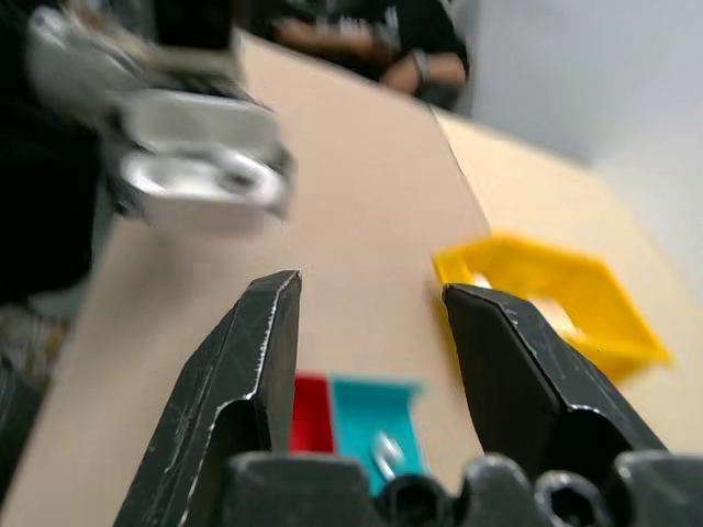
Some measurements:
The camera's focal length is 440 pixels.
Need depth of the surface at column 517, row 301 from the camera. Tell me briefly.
Estimated at 3.0 inches.
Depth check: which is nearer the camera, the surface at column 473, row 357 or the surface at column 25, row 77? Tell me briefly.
I'd say the surface at column 473, row 357.
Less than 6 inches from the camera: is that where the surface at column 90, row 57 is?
nope
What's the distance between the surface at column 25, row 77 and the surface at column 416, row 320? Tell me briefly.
That's roughly 12.8 inches.
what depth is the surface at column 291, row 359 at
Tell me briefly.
3.3 inches.
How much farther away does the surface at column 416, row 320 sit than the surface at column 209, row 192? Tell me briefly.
Roughly 8.3 inches.
